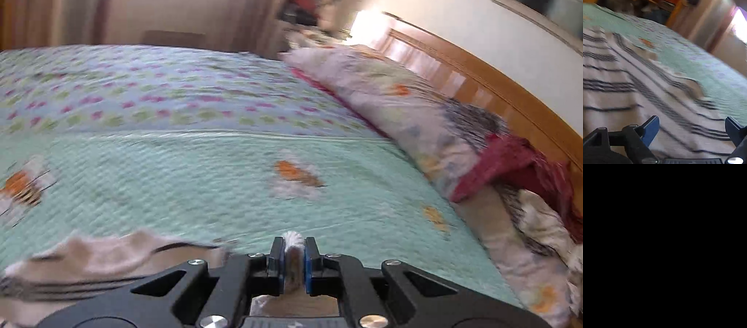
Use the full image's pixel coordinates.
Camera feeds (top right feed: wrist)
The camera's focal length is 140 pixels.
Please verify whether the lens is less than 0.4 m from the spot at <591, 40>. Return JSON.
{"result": true}

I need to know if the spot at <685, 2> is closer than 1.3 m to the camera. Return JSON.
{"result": false}

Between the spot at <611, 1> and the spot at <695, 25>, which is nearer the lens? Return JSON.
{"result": "spot at <611, 1>"}

